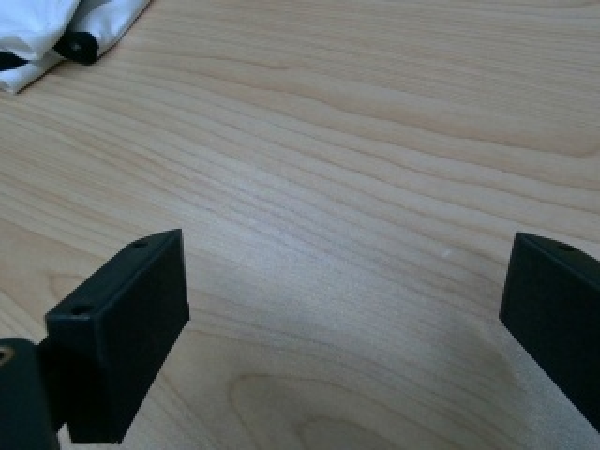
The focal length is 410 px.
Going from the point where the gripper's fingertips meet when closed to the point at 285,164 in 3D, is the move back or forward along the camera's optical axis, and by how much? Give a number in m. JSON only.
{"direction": "forward", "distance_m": 0.042}

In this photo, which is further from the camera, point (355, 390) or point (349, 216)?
point (349, 216)

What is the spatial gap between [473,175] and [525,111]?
4.0 centimetres

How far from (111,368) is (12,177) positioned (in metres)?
0.147

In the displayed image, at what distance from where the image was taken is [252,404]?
0.105m

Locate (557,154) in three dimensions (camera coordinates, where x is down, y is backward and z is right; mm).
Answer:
(-24, -139, 89)

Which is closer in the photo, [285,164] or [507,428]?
[507,428]

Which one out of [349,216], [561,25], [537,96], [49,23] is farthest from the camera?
[49,23]

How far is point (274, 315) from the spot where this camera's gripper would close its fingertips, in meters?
0.028

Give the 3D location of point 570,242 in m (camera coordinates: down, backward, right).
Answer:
(0.005, -0.119, 0.080)

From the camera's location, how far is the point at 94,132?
18.2 centimetres

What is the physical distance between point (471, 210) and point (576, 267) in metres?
0.059

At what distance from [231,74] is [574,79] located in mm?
146

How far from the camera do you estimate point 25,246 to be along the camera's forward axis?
148mm

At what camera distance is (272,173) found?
0.152 metres

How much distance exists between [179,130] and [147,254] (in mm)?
105

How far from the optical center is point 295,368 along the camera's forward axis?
0.109 metres

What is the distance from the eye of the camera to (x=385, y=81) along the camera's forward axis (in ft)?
0.572

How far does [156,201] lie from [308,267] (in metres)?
0.065

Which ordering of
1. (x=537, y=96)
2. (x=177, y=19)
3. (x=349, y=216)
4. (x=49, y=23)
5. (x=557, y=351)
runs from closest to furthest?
(x=557, y=351), (x=349, y=216), (x=537, y=96), (x=49, y=23), (x=177, y=19)

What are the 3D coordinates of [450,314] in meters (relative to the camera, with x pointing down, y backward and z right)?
(0.025, -0.112, 0.042)

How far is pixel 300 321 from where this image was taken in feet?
0.382

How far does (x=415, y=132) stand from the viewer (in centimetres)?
15.4

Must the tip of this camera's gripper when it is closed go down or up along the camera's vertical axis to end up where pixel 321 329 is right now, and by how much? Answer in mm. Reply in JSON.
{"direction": "down", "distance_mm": 23}

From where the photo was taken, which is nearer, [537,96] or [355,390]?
[355,390]

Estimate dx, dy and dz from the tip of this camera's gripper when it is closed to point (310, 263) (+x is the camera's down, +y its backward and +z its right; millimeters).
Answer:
(6, -15, -7)

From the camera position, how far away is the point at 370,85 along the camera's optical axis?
0.571 feet
